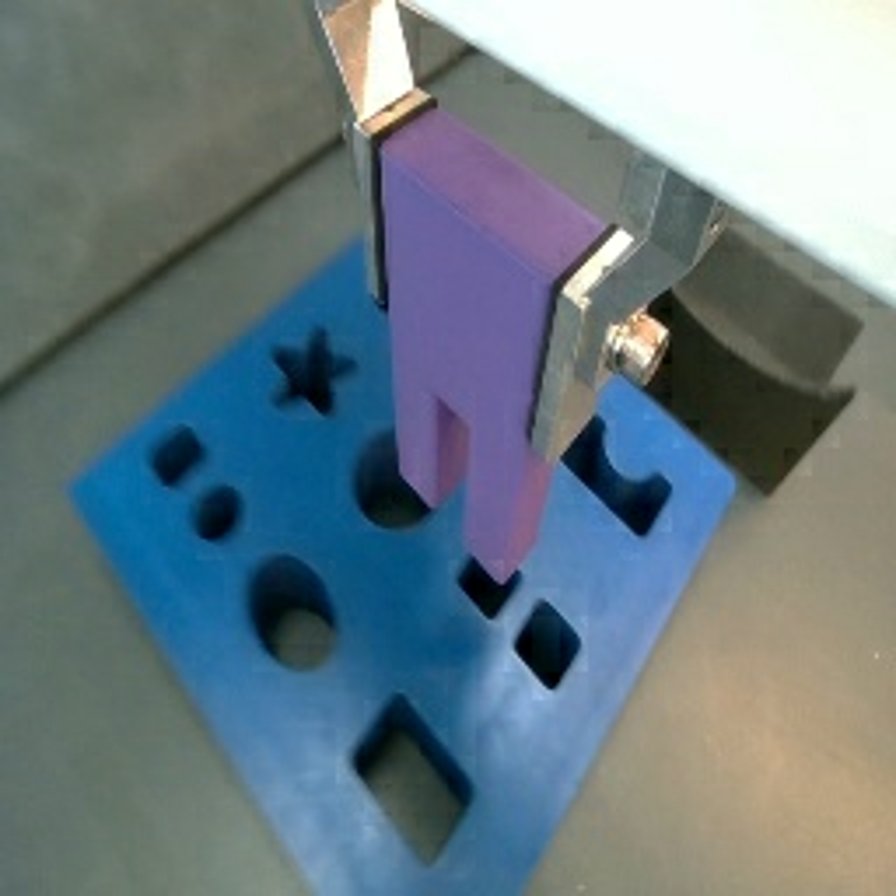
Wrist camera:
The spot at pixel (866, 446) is 0 cm above the work surface.
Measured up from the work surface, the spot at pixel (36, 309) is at 2 cm.
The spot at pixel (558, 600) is 5 cm above the work surface.
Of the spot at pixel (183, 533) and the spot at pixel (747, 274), the spot at pixel (747, 274) is lower.
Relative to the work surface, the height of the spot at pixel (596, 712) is 5 cm.
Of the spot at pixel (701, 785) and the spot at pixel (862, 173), the spot at pixel (701, 785) is lower.
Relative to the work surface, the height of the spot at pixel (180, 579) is 5 cm.
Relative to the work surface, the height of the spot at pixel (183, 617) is 5 cm.
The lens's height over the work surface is 27 cm.
